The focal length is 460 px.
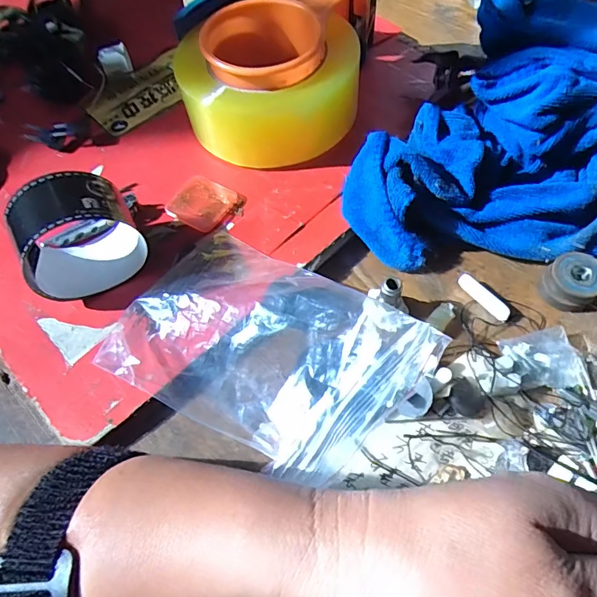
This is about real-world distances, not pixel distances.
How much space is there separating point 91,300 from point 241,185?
11.9cm

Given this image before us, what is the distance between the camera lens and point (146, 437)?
0.232 m

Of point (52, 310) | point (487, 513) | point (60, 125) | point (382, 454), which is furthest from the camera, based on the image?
point (60, 125)

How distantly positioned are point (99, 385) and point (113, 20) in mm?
369

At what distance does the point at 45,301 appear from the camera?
0.855ft

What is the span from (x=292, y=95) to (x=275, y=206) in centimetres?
6.9

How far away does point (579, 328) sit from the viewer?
0.852 feet

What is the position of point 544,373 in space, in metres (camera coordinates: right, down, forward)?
(0.129, 0.039, 0.240)

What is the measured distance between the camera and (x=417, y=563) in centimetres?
12.4

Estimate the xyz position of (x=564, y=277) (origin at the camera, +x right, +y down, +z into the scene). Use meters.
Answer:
(0.150, -0.012, 0.258)

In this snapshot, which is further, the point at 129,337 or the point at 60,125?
the point at 60,125

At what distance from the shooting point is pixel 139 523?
143 millimetres

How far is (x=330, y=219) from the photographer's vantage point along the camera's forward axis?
0.284m

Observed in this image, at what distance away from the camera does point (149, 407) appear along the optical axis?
23.6cm

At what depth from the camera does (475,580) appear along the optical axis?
0.119 metres

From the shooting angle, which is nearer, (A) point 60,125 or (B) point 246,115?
(B) point 246,115

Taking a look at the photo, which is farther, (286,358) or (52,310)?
(52,310)

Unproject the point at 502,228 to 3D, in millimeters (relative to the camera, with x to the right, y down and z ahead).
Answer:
(124, -43, 277)

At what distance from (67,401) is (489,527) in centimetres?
20.6

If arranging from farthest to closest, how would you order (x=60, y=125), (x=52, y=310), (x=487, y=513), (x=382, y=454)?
(x=60, y=125), (x=52, y=310), (x=382, y=454), (x=487, y=513)

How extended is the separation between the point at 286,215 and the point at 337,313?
8.7cm

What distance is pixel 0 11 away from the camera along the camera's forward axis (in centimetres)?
35.5

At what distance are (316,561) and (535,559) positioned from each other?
59 mm
